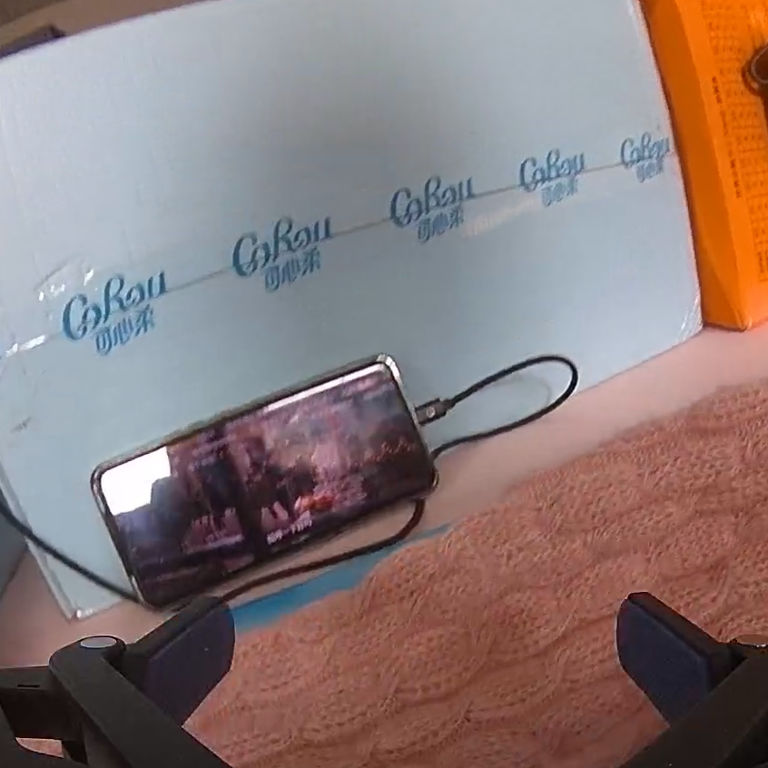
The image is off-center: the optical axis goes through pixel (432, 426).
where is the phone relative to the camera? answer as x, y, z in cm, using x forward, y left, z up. (31.8, 6.6, -1.3)
